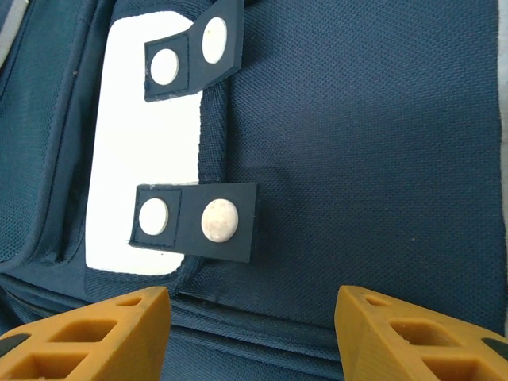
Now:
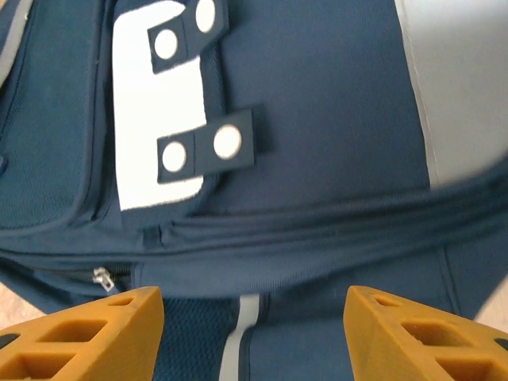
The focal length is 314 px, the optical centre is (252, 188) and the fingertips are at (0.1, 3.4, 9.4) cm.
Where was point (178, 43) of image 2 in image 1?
[178, 68]
